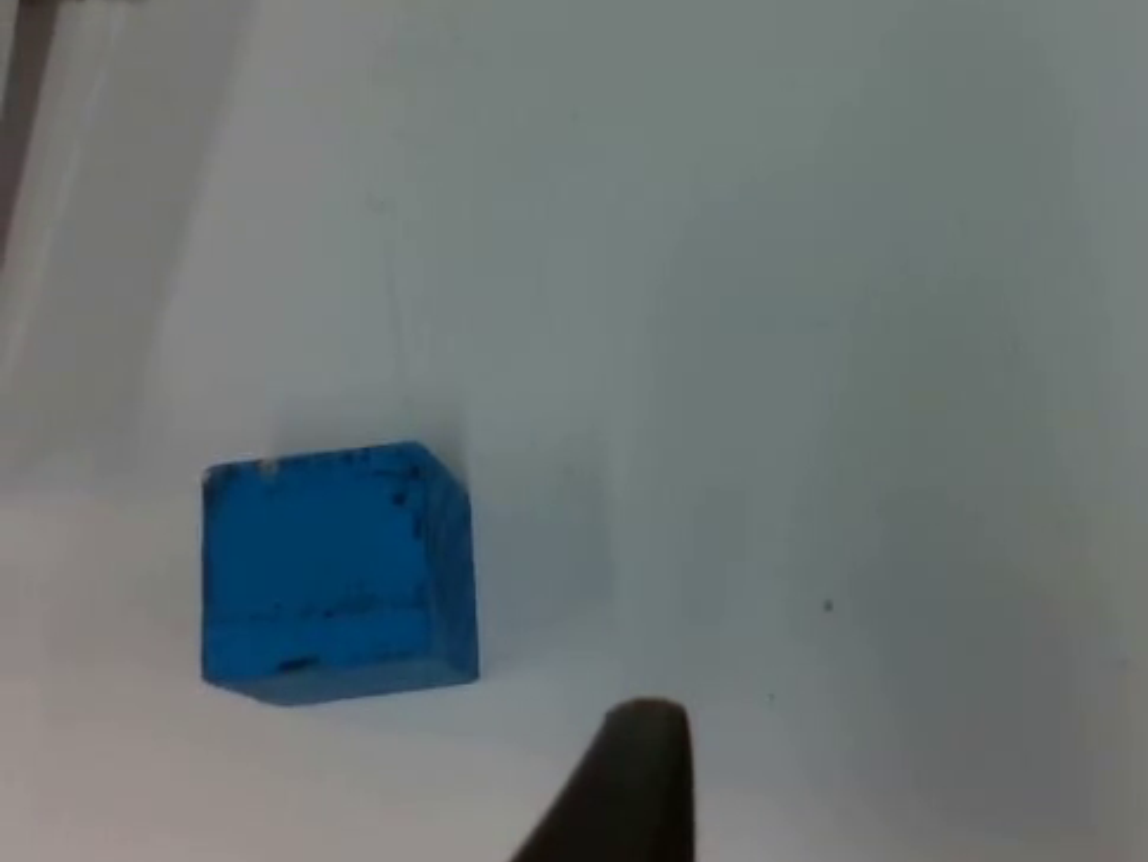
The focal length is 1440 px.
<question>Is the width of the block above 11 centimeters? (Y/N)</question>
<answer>N</answer>
